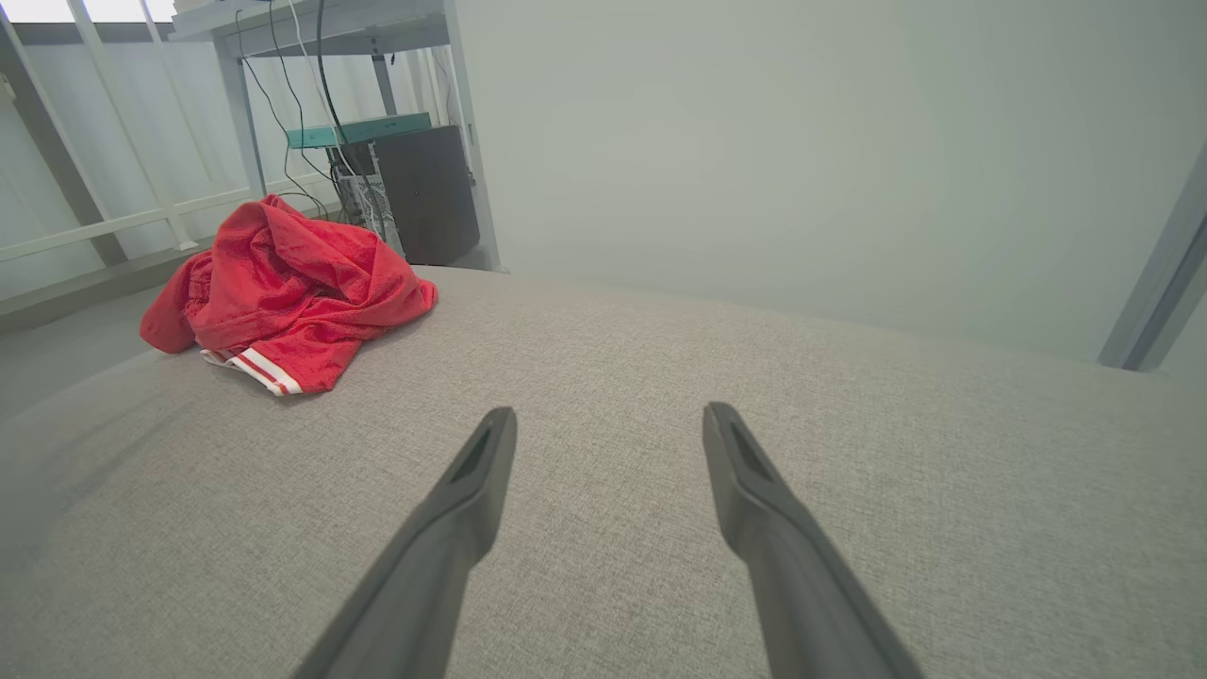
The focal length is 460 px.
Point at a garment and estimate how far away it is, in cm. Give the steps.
Pixel: (299, 289)
Edge pixels: (261, 382), (323, 220)
Span in pixels = √((323 - 261)² + (382 - 220)²) = 173 px
Physical span ≈ 13.4 cm
Distance = focal length × physical span / span in pixels = 460 × 13.4 / 173 = 35.6 cm
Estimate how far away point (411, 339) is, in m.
0.387
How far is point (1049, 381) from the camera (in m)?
0.294
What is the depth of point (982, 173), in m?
0.528
